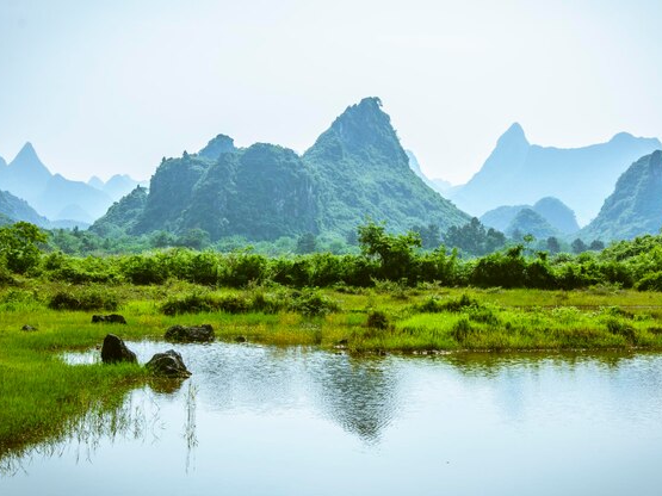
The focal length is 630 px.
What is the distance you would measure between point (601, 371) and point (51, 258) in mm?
33767

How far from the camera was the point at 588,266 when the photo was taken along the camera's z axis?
39.2 metres

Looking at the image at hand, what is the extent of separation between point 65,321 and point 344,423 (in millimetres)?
14092

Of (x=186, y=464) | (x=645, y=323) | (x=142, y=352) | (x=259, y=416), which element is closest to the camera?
(x=186, y=464)

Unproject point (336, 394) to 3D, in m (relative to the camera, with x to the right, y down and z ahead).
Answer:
(0.13, 3.19, 13.65)

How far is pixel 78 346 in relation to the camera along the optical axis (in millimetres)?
18434

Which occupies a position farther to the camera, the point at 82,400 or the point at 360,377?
the point at 360,377

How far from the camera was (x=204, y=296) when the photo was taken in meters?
26.0

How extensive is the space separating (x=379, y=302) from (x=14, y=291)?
16148 millimetres

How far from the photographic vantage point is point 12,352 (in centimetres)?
1625

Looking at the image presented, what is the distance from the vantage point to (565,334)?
19.9 metres

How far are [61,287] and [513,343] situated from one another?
23.1m

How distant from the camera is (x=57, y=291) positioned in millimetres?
28063

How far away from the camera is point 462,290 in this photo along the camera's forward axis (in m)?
35.5

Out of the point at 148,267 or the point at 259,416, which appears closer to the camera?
the point at 259,416

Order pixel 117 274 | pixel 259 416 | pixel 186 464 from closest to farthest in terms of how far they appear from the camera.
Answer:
pixel 186 464
pixel 259 416
pixel 117 274

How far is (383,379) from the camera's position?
1496 centimetres

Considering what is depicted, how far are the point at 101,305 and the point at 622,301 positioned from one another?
79.5 feet

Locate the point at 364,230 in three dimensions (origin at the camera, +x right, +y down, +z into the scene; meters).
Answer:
(2.14, -1.10, 39.93)

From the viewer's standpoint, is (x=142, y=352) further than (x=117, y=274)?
No

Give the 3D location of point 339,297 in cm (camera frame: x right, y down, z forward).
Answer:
(44, 256, 3228)

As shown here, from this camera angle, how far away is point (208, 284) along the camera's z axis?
36526 mm

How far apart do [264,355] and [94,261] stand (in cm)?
2606
